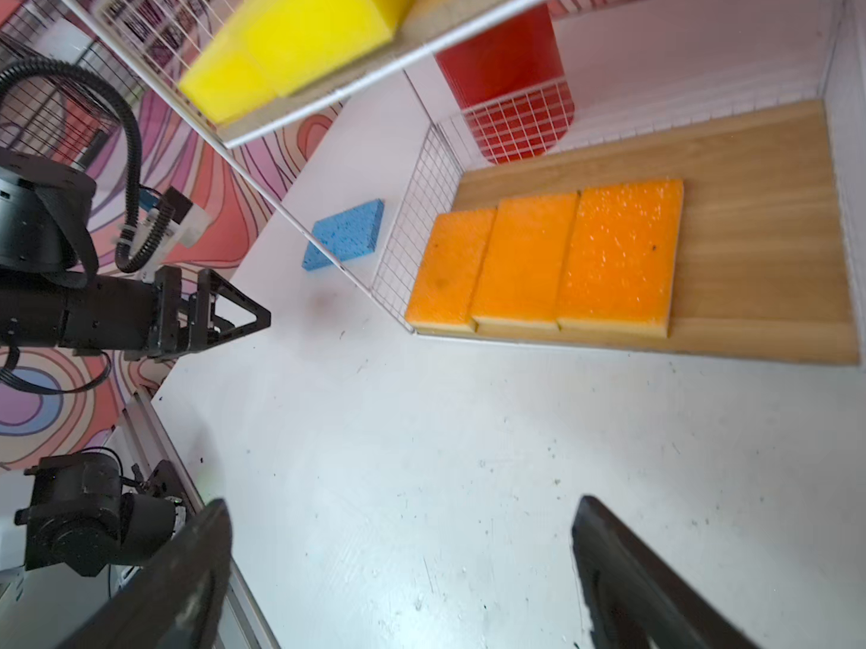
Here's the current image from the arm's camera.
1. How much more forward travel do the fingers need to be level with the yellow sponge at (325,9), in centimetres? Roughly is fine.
10 centimetres from the fingertips.
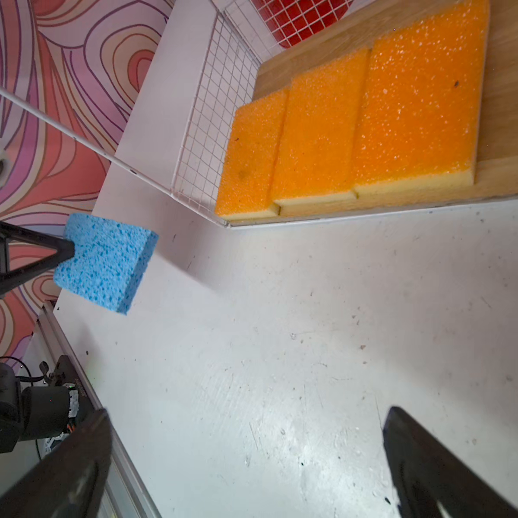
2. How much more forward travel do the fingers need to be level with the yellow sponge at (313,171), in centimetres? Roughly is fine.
17 centimetres from the fingertips.
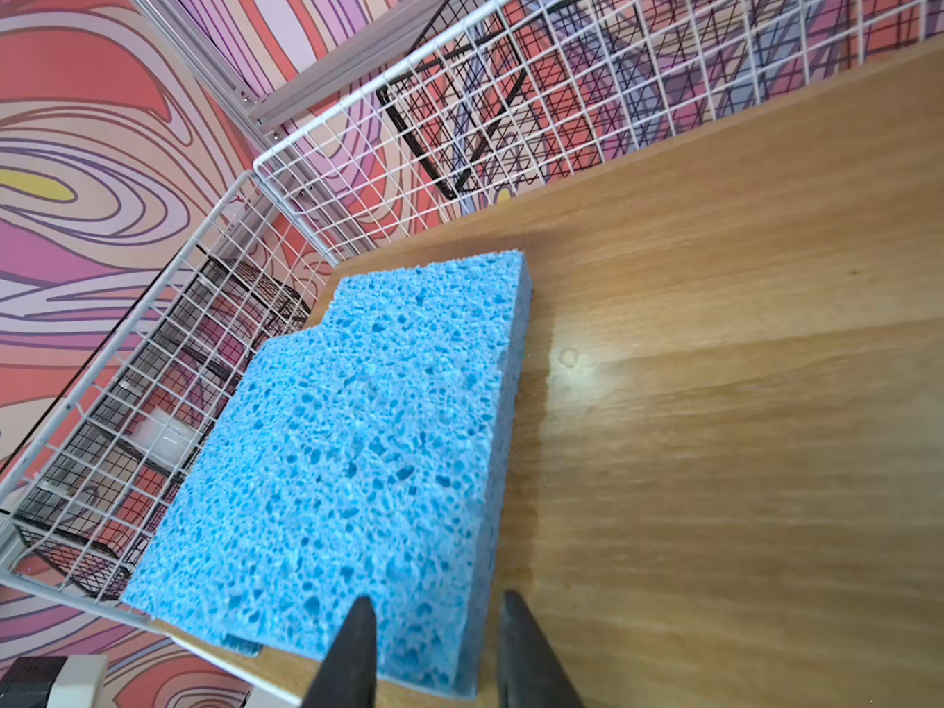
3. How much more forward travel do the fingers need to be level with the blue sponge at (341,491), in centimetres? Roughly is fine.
5 centimetres from the fingertips.
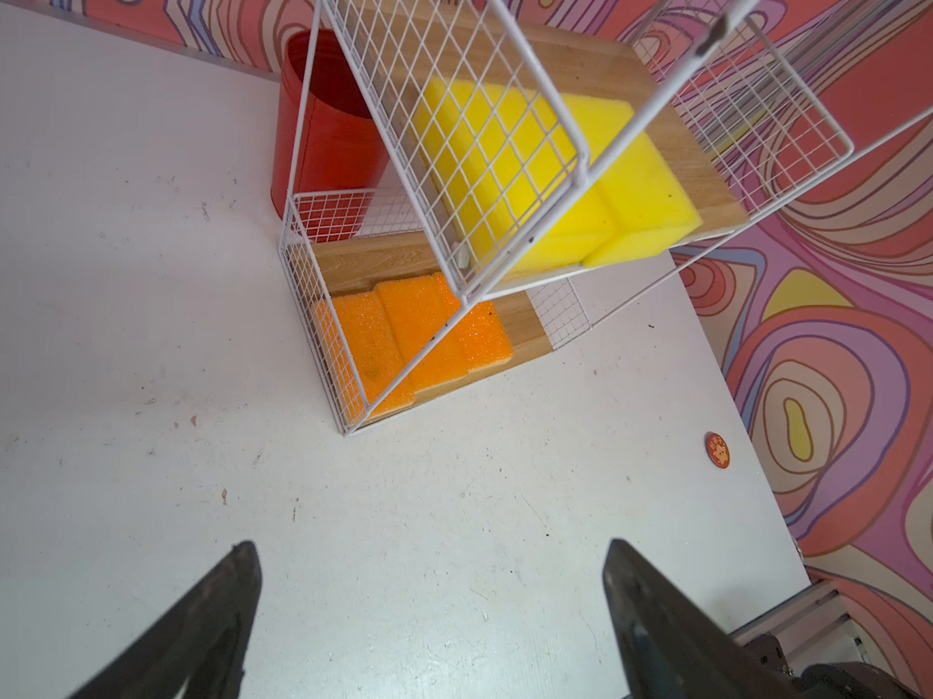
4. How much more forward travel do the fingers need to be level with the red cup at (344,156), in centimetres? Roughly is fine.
32 centimetres from the fingertips.
